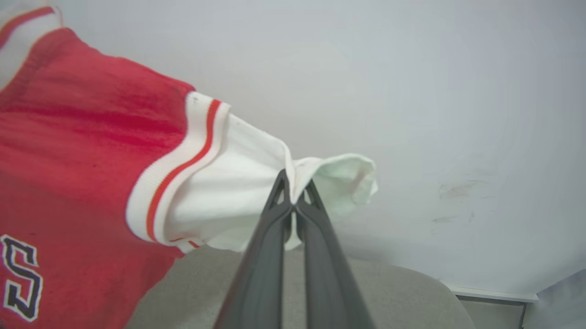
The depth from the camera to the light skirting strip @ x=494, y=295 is 65.8cm.
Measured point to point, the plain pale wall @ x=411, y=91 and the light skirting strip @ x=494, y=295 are 76.9cm apart.
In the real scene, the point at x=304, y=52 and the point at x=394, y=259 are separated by 55.9cm, point to point.
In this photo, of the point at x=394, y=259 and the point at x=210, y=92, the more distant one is the point at x=394, y=259.
